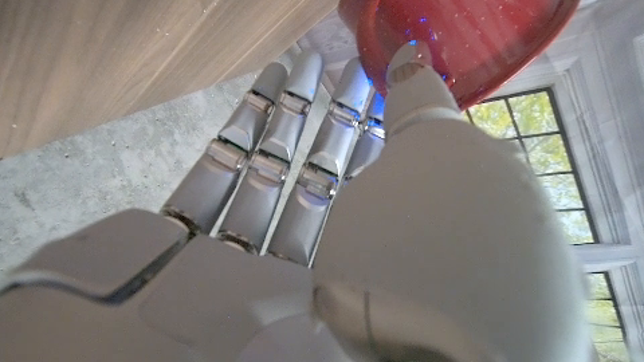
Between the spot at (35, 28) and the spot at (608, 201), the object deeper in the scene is the spot at (608, 201).
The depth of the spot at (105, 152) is 12.5 inches.
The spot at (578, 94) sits 18.2 inches from the camera.
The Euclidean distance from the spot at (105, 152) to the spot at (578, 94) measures 25.0 inches.
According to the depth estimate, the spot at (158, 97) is 14.1 inches from the camera.
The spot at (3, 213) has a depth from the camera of 9.3 inches.
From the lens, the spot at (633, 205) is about 19.7 inches away.
